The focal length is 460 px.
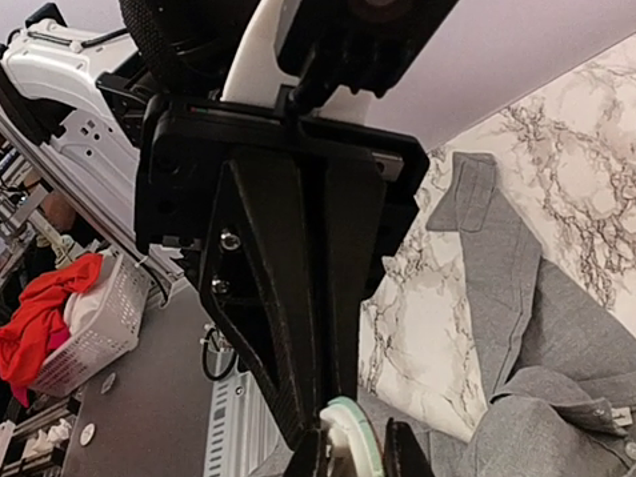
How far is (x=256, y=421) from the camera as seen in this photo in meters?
0.468

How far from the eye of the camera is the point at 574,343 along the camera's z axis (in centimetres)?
31.0

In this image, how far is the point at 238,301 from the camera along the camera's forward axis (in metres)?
0.150

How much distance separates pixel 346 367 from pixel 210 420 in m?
0.461

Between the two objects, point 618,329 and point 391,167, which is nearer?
point 391,167

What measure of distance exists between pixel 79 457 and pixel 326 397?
0.727 metres

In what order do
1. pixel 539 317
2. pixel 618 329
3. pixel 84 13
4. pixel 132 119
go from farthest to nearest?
pixel 84 13 → pixel 539 317 → pixel 618 329 → pixel 132 119

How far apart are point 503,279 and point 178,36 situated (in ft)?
1.073

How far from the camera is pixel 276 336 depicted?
0.377 feet

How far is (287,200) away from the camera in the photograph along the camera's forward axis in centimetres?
12.6

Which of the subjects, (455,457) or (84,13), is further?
(84,13)

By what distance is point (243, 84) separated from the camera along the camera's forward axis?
14.4cm

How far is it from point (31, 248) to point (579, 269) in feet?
11.795

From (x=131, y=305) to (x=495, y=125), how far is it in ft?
2.215

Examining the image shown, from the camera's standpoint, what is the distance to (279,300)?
114 millimetres

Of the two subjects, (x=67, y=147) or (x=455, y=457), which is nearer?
(x=455, y=457)

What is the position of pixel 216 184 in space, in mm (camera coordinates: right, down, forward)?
(-32, -17, 142)

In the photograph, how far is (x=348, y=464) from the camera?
8.8 cm

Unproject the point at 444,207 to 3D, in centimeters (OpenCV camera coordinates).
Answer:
(14.5, -3.5, 51.2)

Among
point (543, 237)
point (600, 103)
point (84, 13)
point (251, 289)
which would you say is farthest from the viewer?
point (84, 13)

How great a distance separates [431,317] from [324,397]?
33.8 centimetres

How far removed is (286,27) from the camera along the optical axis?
10.5cm

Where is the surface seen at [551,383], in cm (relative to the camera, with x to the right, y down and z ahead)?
(13.7, 8.8, 24.1)
